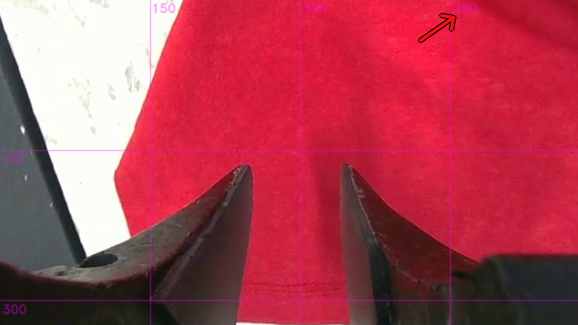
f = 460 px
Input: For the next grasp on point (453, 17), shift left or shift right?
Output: Going by the photo, right.
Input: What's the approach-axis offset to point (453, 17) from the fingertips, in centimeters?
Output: About 6.4 centimeters, forward only.
